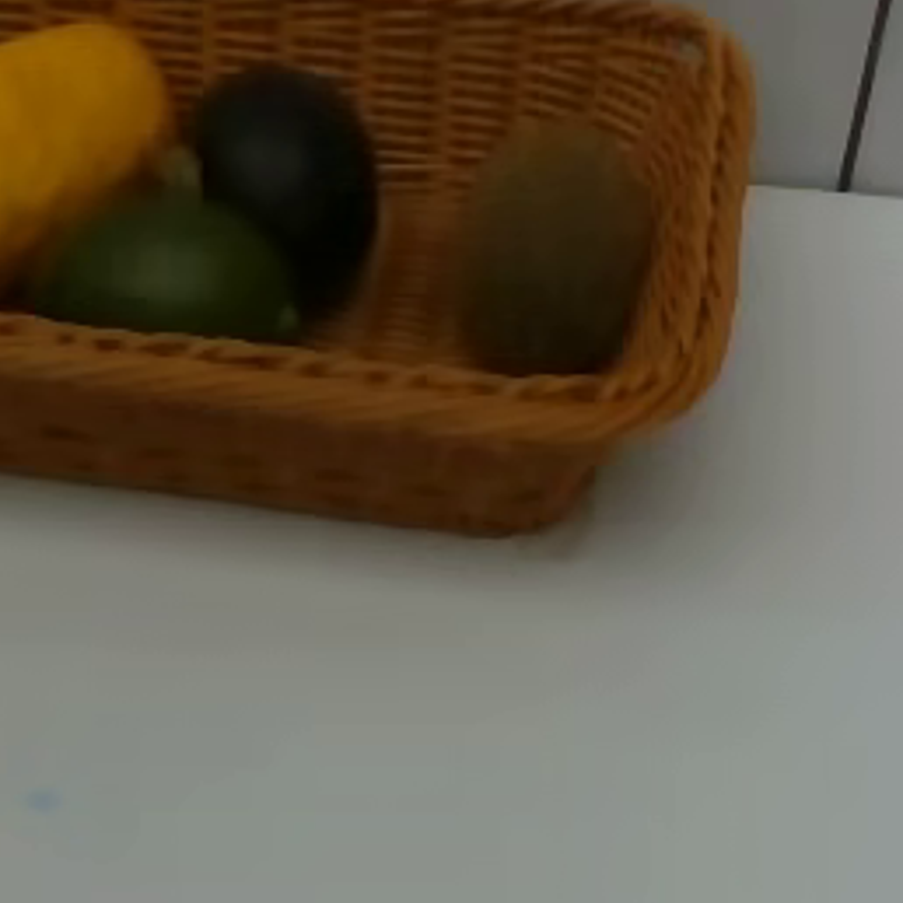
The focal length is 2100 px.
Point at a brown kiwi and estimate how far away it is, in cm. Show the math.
Position in the image: (561, 225)
Endpoints: (466, 244), (648, 253)
Size in pixels = sqrt((648 - 466)^2 + (253 - 244)^2) = 182 px
True size: about 4.9 cm
Depth = focal length * true size / size in pixels = 2100 * 4.9 / 182 = 56.5 cm
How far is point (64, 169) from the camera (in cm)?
58.2
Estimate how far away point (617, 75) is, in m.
0.636
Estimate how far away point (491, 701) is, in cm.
51.3
